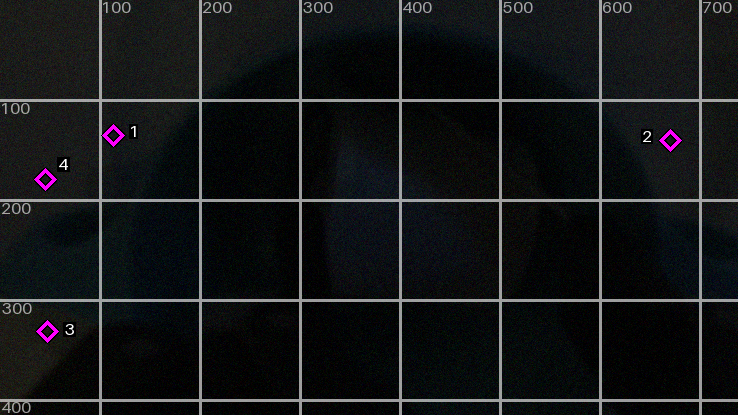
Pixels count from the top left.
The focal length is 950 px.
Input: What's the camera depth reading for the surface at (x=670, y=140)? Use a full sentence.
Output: The estimated depth of the surface at (x=670, y=140) from the camera is 22.7 centimeters.
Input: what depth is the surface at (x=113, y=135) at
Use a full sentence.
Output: In camera coordinates, the surface at (x=113, y=135) has a depth of 21.5 centimeters.
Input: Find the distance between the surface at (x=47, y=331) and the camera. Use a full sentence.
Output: The surface at (x=47, y=331) sits 22.5 centimeters from the camera.
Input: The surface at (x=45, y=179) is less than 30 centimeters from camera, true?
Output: yep
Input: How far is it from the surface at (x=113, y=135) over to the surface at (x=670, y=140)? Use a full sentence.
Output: A straight line from the surface at (x=113, y=135) to the surface at (x=670, y=140) would be 12.9 centimeters long.
